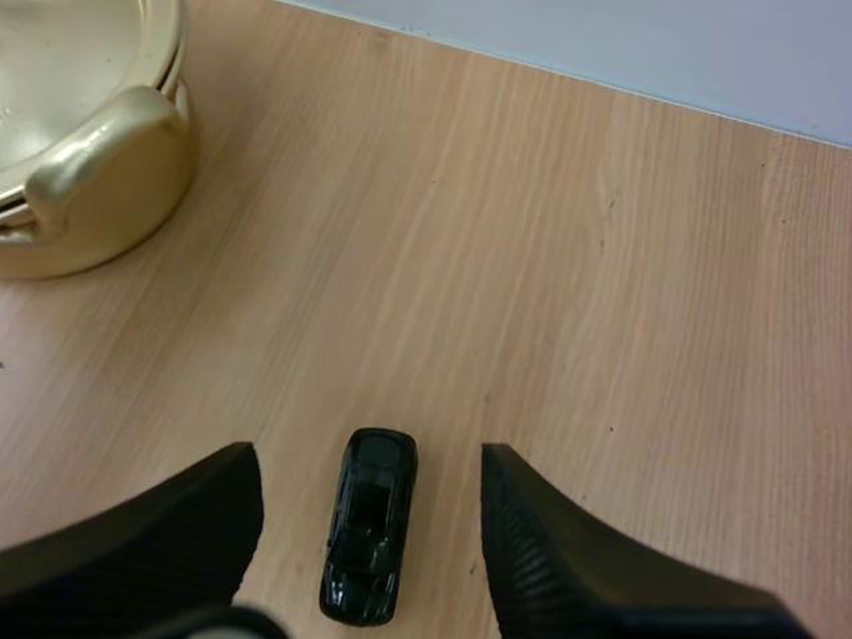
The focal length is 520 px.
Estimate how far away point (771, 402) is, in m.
0.220
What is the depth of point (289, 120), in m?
0.262
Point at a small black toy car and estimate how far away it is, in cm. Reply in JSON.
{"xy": [369, 526], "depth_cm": 17.9}
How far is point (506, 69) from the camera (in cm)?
27.7
